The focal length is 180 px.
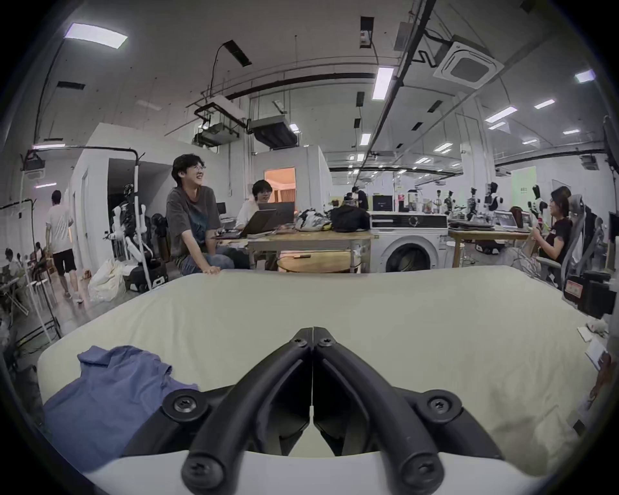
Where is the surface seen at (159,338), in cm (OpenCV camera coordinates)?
(-40.2, 24.3, 34.3)

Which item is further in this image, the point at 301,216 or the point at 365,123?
the point at 365,123

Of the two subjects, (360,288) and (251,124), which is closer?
(360,288)

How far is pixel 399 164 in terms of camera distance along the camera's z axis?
726.1 centimetres

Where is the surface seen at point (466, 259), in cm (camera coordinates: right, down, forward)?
(272.3, 20.4, 243.4)

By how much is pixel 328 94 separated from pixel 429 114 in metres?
4.516

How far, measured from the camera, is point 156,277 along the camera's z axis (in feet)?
6.268

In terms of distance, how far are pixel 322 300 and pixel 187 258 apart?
3.333 ft

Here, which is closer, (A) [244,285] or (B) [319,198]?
(A) [244,285]

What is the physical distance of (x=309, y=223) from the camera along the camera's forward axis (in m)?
1.173

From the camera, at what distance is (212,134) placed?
4.187 metres

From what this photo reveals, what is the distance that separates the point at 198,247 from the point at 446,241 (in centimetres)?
165.4

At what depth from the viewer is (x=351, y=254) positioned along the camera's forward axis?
48.23 inches

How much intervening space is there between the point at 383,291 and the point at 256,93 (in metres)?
6.748

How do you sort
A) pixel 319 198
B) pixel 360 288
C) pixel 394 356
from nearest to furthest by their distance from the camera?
pixel 394 356 → pixel 360 288 → pixel 319 198

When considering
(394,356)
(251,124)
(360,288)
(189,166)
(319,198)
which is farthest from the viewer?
(319,198)

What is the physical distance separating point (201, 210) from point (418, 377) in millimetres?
1459

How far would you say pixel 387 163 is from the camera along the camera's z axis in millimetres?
7353

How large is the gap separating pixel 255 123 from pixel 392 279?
532.5 cm

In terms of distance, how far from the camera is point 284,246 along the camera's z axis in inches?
44.56

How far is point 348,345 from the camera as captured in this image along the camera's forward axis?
0.380m

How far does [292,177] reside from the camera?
6.042 meters

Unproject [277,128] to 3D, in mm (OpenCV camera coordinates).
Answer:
(-878, -3290, 4308)
